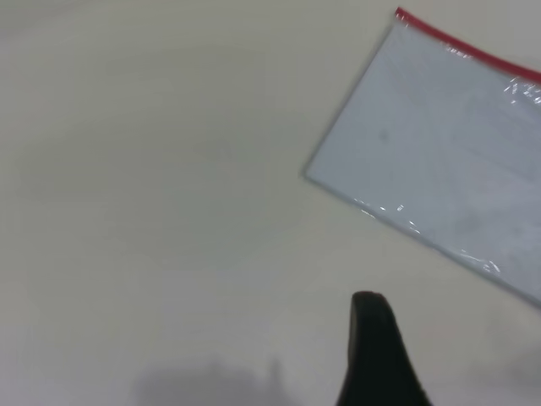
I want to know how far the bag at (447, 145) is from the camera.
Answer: Roughly 0.536 m.
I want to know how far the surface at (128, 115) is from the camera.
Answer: Roughly 0.527 m.
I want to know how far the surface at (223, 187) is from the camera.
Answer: Roughly 0.509 m.
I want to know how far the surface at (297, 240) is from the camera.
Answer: Roughly 0.497 m.
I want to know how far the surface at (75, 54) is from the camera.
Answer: Roughly 0.547 m.
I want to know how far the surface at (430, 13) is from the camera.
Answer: Roughly 0.589 m.
